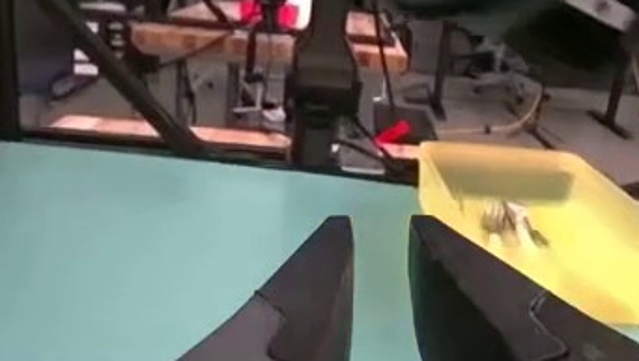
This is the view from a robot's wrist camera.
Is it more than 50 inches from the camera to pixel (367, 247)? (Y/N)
N

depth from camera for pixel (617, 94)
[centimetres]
488.7 centimetres

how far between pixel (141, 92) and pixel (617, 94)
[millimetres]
4990 millimetres

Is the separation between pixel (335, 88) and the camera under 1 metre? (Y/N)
Y

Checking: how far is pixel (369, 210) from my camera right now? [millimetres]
644 millimetres

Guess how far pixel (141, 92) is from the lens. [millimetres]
709 millimetres

